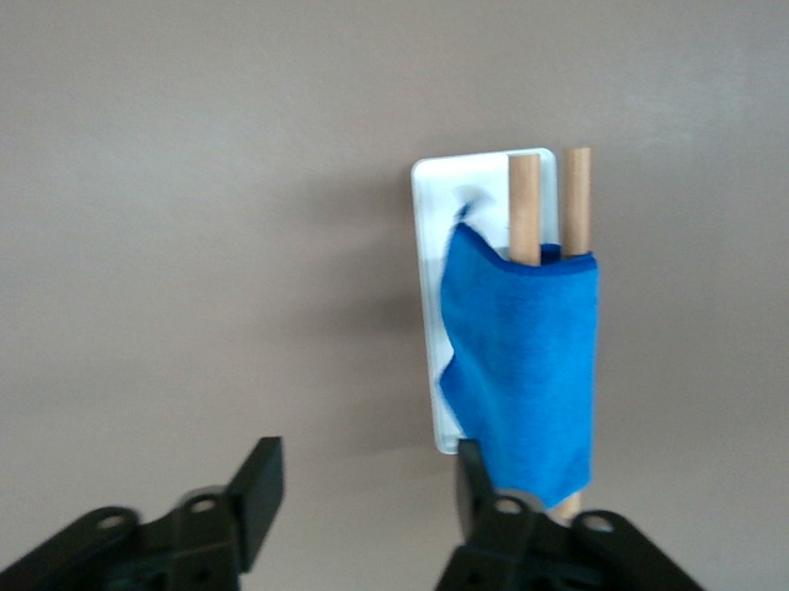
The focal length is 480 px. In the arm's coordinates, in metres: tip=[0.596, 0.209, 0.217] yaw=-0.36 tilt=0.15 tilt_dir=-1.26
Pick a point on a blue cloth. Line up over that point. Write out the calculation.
Blue cloth: at (523, 371)
Where the gripper would land: (359, 322)
Offset right in the picture ≈ 0.088 m
Offset up in the picture ≈ 0.002 m
Picture right, in the arm's axes = (cos(yaw), sin(yaw)) = (cos(-0.36), sin(-0.36)) = (0.936, -0.352)
Picture up, in the arm's axes = (-sin(yaw), cos(yaw)) = (0.352, 0.936)
Move = offset right × picture right + offset up × picture up = 0.088 × (0.936, -0.352) + 0.002 × (0.352, 0.936) = (0.083, -0.029) m
Target = tip + move = (0.596, 0.209) + (0.083, -0.029) = (0.679, 0.180) m
Distance to move = √(0.083² + (-0.029)²) = 0.088 m
Lined up to begin with (within 0.02 m)? 0.088 ≥ 0.02, so no
